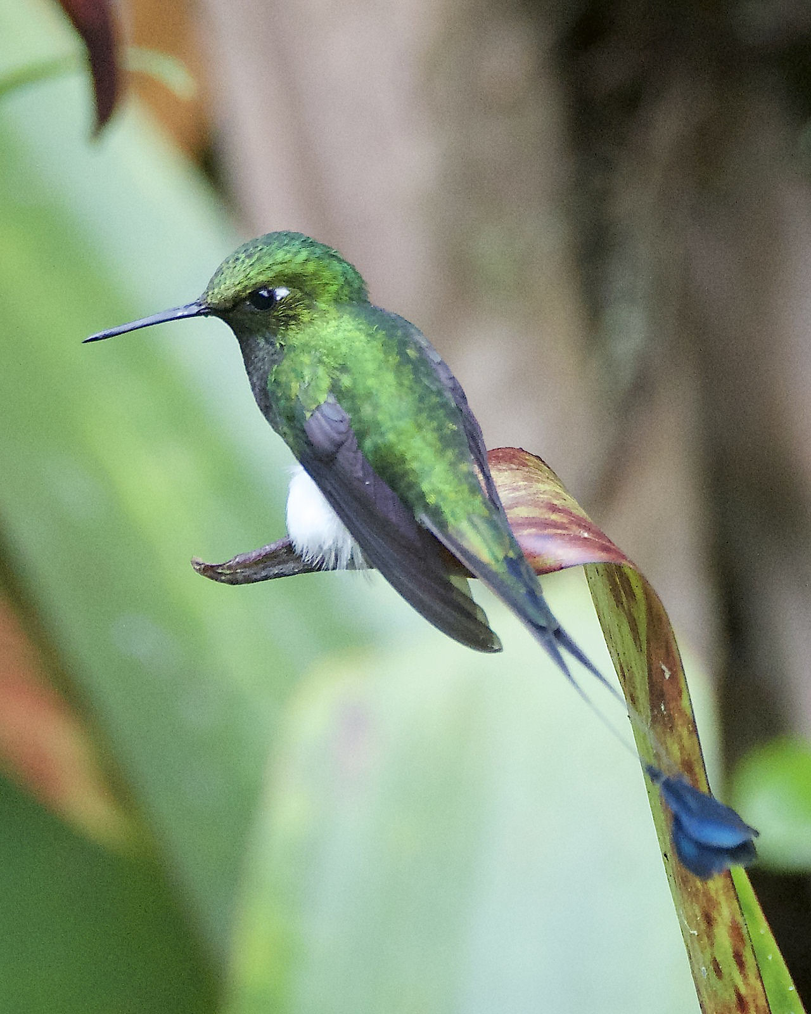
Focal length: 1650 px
### Could you estimate how far the hummingbird @ 400,471 is from the camera? Round it.
Approx. 8 in

### More than 5.2 in between the camera and the spot at pixel 555,838?
Yep

### Which of these is closer to the viewer: the spot at pixel 252,292 or the spot at pixel 313,739?
The spot at pixel 252,292

